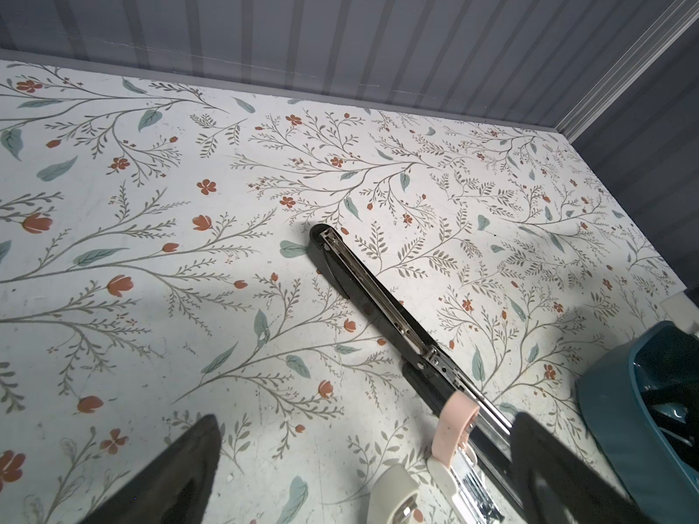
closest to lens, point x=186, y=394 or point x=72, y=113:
Point x=186, y=394.
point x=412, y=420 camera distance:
9.2 in.
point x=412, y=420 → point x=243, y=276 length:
7.0 in.
